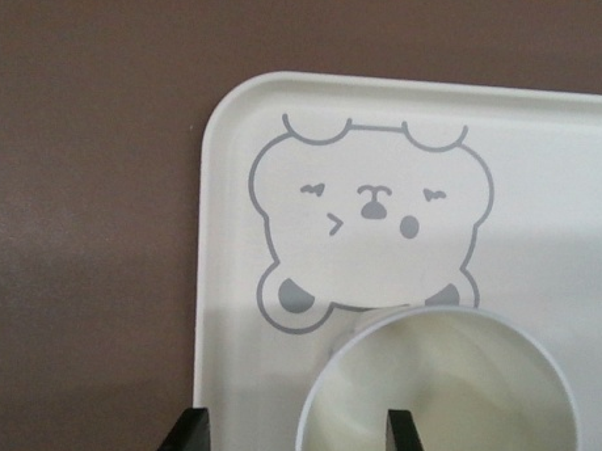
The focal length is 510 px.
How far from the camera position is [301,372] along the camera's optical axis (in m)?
0.207

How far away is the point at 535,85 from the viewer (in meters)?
0.221

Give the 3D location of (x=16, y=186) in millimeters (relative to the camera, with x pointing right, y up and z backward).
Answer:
(-114, 15, -210)

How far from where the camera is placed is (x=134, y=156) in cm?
21.3

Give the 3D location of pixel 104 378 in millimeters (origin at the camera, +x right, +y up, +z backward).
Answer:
(-80, -62, -206)

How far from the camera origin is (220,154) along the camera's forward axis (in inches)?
8.15

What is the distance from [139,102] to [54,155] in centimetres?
4.0

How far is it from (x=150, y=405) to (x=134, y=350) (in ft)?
0.077

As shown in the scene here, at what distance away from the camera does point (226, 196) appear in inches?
8.20

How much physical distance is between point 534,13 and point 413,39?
56 mm

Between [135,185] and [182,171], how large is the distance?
20 mm

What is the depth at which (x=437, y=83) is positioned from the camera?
0.697ft

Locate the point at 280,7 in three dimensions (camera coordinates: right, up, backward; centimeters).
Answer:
(-0.9, 9.1, -21.9)

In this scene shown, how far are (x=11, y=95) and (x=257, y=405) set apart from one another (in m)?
0.160

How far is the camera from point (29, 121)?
21.2cm

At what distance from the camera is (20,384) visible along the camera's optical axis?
0.673ft

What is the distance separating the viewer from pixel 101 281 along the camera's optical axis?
0.209m

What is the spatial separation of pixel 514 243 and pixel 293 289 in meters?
0.097
